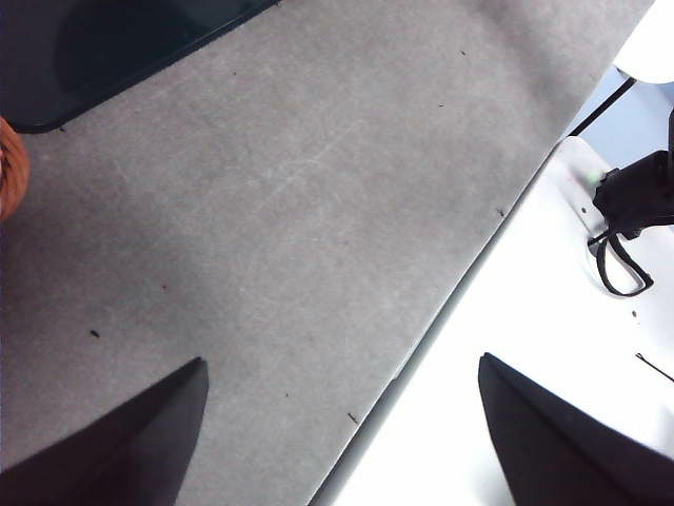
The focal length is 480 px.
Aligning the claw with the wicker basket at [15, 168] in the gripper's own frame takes 14.4 centimeters to the left and 3.3 centimeters up.
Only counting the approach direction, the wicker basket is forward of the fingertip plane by 10.3 centimeters.
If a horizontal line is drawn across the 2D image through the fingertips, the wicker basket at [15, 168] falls above it.
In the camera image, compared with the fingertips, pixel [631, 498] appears lower.
